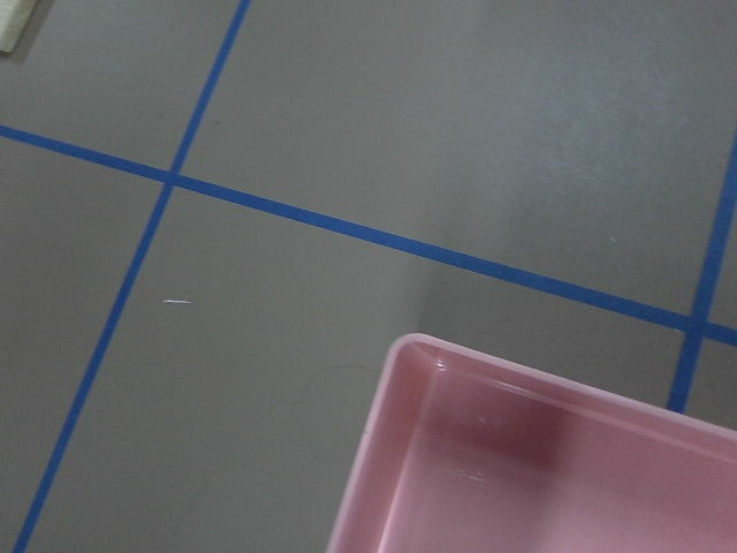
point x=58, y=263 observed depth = 45.5 cm.
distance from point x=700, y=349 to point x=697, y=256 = 6.0 cm.
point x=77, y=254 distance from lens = 45.3 cm.
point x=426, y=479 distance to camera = 35.0 cm.
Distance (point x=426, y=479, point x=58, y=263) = 35.3 cm.
